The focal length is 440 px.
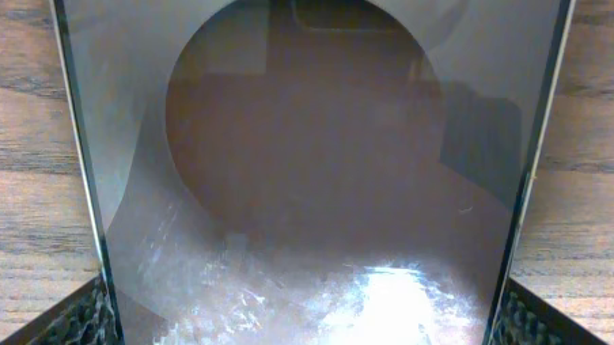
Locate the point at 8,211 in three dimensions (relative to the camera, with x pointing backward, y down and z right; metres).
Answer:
(-0.091, 0.008, -0.061)

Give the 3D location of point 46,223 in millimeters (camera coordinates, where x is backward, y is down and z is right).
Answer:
(-92, 10, -54)

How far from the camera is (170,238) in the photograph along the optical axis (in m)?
0.087

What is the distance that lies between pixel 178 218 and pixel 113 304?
0.072 ft

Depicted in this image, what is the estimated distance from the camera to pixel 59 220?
9.2cm

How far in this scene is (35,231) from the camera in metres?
0.093

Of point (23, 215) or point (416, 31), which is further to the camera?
point (23, 215)

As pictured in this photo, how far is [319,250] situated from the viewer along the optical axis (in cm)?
8.7

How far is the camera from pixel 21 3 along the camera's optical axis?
0.073 meters

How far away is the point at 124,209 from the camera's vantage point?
8.5 centimetres

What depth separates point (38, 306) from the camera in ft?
0.334

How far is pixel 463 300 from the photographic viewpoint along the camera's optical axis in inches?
3.59

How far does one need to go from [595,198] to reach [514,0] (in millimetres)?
44

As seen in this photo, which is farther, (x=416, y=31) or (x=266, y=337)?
(x=266, y=337)

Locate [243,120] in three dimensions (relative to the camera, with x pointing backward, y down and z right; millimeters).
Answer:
(-77, -9, -11)

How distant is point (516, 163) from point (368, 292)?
38mm

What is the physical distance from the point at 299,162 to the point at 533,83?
0.143 feet

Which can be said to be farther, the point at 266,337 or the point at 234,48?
the point at 266,337

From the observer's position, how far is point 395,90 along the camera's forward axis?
2.94 inches

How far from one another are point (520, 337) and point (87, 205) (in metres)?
0.085
